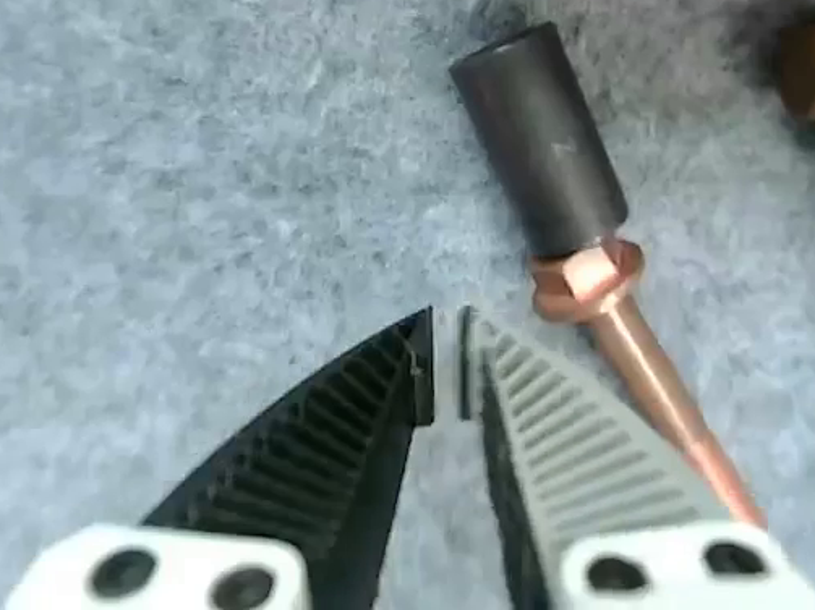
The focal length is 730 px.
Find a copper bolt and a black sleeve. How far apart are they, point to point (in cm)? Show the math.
Copper bolt: at (640, 358), depth ≈ 12.9 cm
Black sleeve: at (543, 143), depth ≈ 11.4 cm
Difference in the image plane ≈ 4.1 cm
Depth difference = 12.9 − 11.4 = 1.5 cm
Total distance = √(difference in the image plane² + depth difference²) = √(4.1² + 1.5²) = 4.4 cm
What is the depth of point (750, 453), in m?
0.145
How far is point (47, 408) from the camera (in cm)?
14.3
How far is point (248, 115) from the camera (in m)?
0.127
